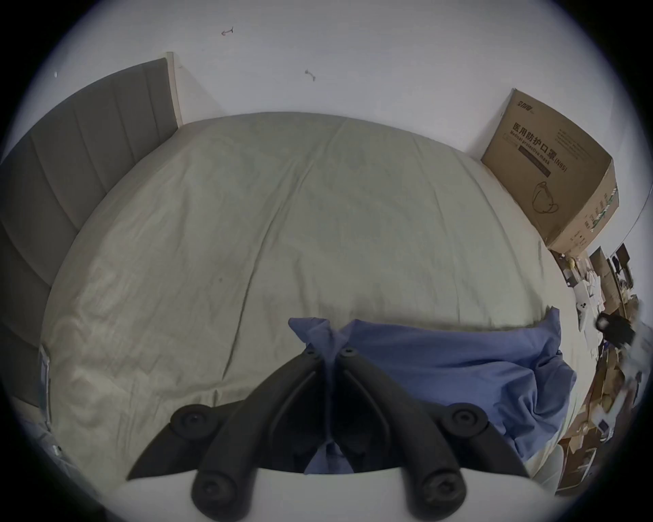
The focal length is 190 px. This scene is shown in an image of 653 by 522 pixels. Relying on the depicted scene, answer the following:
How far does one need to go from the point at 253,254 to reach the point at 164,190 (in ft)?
0.93

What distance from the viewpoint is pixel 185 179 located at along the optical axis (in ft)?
1.01

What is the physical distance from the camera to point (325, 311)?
7.96 inches

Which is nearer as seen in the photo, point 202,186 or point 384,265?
point 384,265

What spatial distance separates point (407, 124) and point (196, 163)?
31.85 inches

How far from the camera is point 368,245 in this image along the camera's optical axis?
0.26 meters

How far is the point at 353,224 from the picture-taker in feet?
0.92

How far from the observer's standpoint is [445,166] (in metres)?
0.49

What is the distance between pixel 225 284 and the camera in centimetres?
20.2

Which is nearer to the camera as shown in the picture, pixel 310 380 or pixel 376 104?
pixel 310 380

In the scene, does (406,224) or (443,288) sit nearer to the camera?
(443,288)

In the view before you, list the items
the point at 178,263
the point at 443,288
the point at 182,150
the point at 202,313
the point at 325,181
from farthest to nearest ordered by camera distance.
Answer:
the point at 182,150 → the point at 325,181 → the point at 443,288 → the point at 178,263 → the point at 202,313

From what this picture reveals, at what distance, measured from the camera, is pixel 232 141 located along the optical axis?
0.42 m

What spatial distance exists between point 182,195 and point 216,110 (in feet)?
2.07

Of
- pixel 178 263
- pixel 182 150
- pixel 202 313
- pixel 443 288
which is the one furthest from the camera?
pixel 182 150

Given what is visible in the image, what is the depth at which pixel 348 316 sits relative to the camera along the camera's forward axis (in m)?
0.20

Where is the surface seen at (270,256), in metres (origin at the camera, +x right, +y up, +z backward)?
(-0.069, 0.006, -0.231)

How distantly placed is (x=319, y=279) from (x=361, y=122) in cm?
68.2

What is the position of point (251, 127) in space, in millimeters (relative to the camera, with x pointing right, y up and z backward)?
(-234, 418, -480)

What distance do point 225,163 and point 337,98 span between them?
558 millimetres

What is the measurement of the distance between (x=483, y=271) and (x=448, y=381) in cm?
20.8

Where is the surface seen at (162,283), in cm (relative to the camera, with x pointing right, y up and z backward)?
(-21.0, -2.7, -18.7)

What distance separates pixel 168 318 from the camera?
0.549 feet
